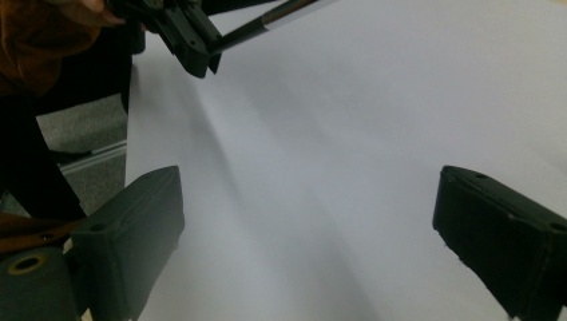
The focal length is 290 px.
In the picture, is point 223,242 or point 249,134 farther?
point 249,134

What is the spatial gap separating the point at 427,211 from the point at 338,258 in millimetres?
64

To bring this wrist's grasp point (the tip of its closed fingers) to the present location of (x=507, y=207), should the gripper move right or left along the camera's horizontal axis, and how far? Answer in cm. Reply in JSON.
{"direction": "right", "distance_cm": 4.4}

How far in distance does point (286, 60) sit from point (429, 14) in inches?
7.82

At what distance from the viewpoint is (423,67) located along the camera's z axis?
0.287 meters

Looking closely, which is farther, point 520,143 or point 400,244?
point 520,143

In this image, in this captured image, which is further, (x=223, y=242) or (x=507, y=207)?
(x=223, y=242)

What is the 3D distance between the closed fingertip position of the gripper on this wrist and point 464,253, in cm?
5.6

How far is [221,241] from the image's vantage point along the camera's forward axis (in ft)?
0.608

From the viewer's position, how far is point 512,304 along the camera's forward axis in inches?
2.65

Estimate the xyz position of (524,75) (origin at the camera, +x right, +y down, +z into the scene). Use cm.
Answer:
(21.9, -7.6, 26.0)

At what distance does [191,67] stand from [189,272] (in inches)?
4.97

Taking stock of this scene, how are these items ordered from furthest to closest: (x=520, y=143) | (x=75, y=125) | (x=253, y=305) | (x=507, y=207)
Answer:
(x=75, y=125)
(x=520, y=143)
(x=253, y=305)
(x=507, y=207)

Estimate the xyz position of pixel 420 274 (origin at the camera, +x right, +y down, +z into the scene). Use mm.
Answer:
(75, 63, 157)

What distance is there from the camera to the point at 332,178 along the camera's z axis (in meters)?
0.208

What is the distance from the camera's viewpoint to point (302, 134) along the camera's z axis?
0.798 ft

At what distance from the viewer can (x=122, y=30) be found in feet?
0.807

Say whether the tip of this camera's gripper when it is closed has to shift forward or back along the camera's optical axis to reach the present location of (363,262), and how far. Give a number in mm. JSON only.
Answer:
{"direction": "forward", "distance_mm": 53}

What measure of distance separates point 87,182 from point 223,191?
3.859ft

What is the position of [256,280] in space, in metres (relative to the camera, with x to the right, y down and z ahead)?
(-0.015, 0.069, 0.166)

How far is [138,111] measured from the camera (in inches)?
11.61

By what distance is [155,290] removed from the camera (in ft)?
0.553

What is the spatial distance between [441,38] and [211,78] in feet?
0.853

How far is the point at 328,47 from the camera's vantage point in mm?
337

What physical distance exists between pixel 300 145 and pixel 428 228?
0.109 m

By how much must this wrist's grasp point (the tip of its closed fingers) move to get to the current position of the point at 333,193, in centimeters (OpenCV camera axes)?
(2.6, 1.7, 8.7)

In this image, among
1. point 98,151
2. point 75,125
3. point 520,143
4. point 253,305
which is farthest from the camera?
point 75,125
